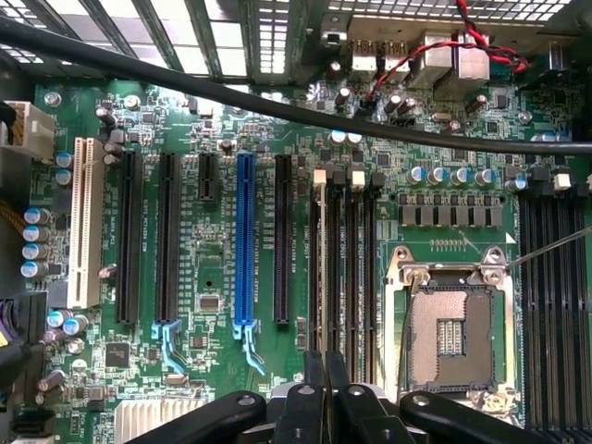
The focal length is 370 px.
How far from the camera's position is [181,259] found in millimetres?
199

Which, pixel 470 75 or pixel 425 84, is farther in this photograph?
pixel 425 84

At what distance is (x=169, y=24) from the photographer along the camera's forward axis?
15.6cm

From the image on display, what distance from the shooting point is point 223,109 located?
0.675 ft

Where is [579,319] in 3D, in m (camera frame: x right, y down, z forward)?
(0.167, 0.055, 0.212)

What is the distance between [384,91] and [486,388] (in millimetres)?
180

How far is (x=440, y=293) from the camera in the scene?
0.21 meters

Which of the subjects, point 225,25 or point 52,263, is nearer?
point 225,25

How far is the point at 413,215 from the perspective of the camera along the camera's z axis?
206mm

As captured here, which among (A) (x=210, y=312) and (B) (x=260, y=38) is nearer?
(B) (x=260, y=38)

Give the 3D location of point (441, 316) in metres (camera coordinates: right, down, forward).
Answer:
(0.083, 0.051, 0.206)

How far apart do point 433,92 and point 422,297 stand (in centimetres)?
12.0

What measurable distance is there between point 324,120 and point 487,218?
0.408ft

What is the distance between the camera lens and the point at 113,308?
194 millimetres

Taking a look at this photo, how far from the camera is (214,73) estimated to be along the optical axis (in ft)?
0.65

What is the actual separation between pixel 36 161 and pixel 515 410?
0.987ft

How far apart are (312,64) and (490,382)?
21.0 cm

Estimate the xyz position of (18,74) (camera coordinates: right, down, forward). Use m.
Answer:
(-0.147, -0.081, 0.191)

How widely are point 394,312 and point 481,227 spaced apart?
72 millimetres

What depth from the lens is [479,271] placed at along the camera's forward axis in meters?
0.21

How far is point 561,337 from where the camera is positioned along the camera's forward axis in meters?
0.21
